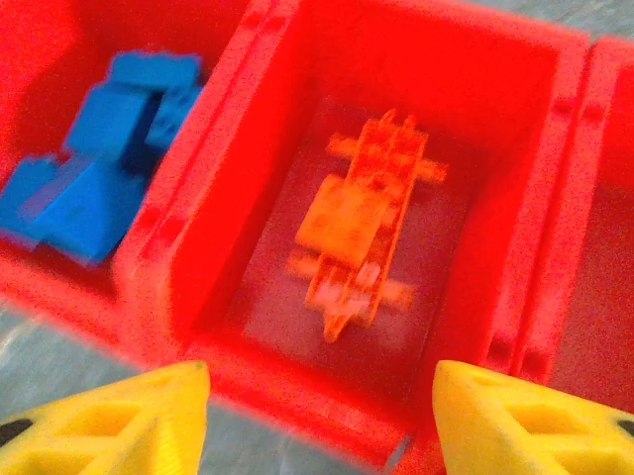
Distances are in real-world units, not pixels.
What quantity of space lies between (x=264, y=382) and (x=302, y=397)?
16mm

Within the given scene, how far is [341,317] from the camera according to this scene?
6.91 inches

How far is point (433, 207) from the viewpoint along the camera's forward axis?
207 mm

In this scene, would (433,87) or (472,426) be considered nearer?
(472,426)

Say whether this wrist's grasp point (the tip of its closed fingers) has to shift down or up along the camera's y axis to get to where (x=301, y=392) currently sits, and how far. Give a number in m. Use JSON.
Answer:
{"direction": "down", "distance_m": 0.025}

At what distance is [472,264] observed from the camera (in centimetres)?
16.0

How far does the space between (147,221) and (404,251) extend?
12.5 centimetres

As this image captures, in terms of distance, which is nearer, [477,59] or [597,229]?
[477,59]

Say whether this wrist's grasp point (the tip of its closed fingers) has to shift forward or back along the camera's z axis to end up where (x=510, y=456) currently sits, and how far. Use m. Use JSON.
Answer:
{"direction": "back", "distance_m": 0.035}

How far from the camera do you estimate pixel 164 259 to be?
5.05 inches

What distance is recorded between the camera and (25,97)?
18.3 cm

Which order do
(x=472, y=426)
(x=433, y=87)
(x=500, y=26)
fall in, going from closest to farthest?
(x=472, y=426), (x=500, y=26), (x=433, y=87)

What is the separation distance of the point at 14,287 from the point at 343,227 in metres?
0.147

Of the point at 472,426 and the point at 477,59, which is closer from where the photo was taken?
the point at 472,426

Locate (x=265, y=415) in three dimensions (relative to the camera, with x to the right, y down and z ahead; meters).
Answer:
(-0.022, 0.073, 0.156)

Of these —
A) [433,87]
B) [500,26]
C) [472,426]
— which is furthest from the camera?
[433,87]

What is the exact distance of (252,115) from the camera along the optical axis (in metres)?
0.148

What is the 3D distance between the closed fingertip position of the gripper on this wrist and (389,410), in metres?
0.071

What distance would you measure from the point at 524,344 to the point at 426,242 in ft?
0.303

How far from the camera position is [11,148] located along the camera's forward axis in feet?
0.607

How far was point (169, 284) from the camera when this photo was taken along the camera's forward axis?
13.2 centimetres

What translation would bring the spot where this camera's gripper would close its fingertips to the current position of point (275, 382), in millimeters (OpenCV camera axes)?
(-18, 22, 54)

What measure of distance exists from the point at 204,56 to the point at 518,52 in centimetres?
16.3

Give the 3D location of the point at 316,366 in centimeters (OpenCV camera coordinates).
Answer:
(-0.2, 6.5, 18.9)

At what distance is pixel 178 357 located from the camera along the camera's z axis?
152 millimetres

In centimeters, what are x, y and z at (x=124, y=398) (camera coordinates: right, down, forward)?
(-3.6, 3.0, 7.1)

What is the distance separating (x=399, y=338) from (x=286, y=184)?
0.101 metres
